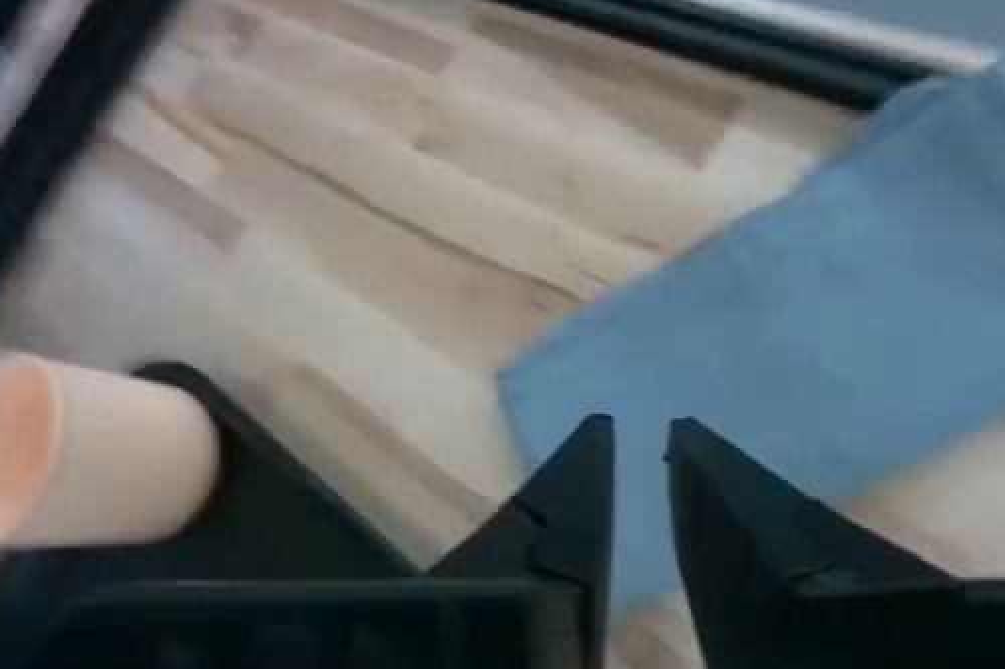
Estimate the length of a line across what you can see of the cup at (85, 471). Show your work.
True size ≈ 8.2 cm
Edges: (85, 368), (85, 545)
Apparent size = 545 - 368 = 177 px
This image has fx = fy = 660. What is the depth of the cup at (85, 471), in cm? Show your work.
Distance from the camera = focal length · true size / apparent size = 660 · 8.2 / 177 = 30.6 cm
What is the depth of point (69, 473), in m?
0.27
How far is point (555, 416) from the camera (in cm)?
28.1
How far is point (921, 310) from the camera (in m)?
0.24
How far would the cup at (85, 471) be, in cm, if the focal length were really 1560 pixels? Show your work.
Distance from the camera = focal length · true size / apparent size = 1560 · 8.2 / 177 = 72.3 cm
